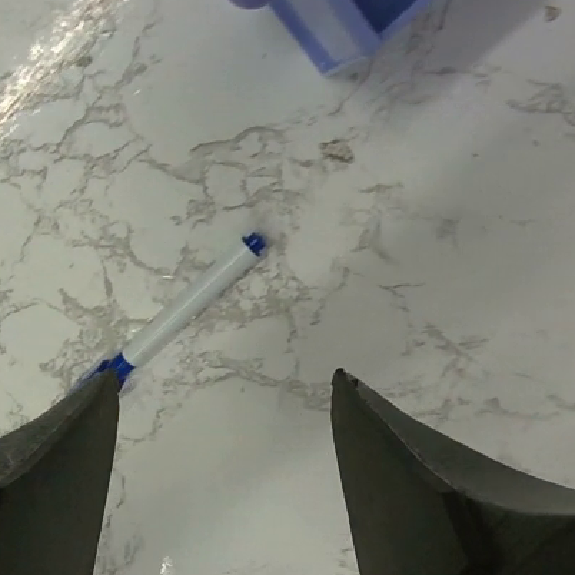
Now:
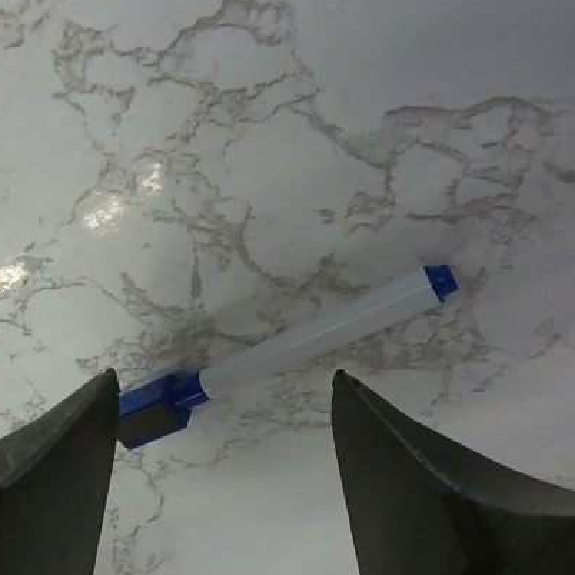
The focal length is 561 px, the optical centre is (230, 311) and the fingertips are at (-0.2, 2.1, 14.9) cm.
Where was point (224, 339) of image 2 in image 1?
[136, 323]
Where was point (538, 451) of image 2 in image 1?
[375, 363]
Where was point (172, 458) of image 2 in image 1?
[122, 437]
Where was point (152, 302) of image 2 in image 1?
[83, 306]
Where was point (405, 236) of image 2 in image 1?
[227, 222]
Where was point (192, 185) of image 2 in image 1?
[91, 218]
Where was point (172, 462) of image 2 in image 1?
[123, 441]
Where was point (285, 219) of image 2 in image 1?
[152, 228]
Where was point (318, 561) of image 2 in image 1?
[258, 515]
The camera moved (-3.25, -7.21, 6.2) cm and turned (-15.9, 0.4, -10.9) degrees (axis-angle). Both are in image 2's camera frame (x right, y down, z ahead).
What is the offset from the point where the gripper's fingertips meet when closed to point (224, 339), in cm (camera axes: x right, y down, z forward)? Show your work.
In image 1: (136, 323)
Lens distortion: small
Without the rotation = (136, 323) rotated by (15.9, -0.4, 10.9) degrees = (143, 145)
Parallax in y = 145 - 339 = -194 px
Pixels from centre = 145 - 311 = -166 px
Depth = (focal length * move down - pixels from centre * move ahead) / parallax = (561 * (-7.21) - (-166) * 6.2) / (-194) = (-4044.81 - (-1029.2)) / (-194) = -3015.61 / (-194) = 15.5 cm
Right of the camera = (x - centre x) * depth / focal length = (224 - 230) * 15.5 / 561 = -0.2 cm
Down from the camera = (y - centre y) * depth / focal length = (339 - 311) * 15.5 / 561 = 0.8 cm
From the fingertips = (right, down, depth) - fingertips = (-0.2, 0.8, 15.5) - (-0.2, 2.1, 14.9) = (0.0, -1.3, 0.6) cm
Between the fingers? maybe
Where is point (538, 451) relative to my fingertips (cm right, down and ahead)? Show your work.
In image 1: (375, 363)
Lens distortion: small
Without the rotation = (375, 363) rotated by (15.9, -0.4, 10.9) degrees = (374, 234)
Parallax in y = 234 - 451 = -217 px
Pixels from centre = 234 - 311 = -77 px
Depth = (focal length * move down - pixels from centre * move ahead) / parallax = (561 * (-7.21) - (-77) * 6.2) / (-217) = (-4044.81 - (-477.4)) / (-217) = -3567.41 / (-217) = 16.4 cm
Right of the camera = (x - centre x) * depth / focal length = (538 - 230) * 16.4 / 561 = 9.0 cm
Down from the camera = (y - centre y) * depth / focal length = (451 - 311) * 16.4 / 561 = 4.1 cm
From the fingertips = (right, down, depth) - fingertips = (9.0, 4.1, 16.4) - (-0.2, 2.1, 14.9) = (9.2, 2.0, 1.5) cm
Between the fingers? no
